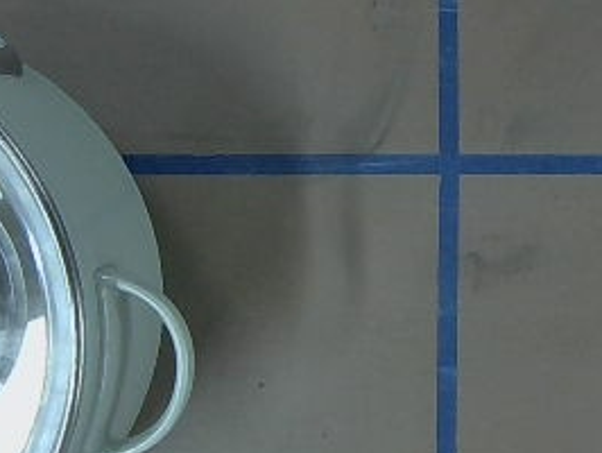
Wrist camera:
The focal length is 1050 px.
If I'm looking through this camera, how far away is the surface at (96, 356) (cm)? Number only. 41.2
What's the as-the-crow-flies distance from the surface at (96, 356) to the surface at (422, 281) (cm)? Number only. 17.6
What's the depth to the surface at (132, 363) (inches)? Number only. 18.0
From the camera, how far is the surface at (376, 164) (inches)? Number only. 20.5
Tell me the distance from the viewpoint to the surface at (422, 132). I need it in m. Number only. 0.516
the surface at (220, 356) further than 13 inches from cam Yes
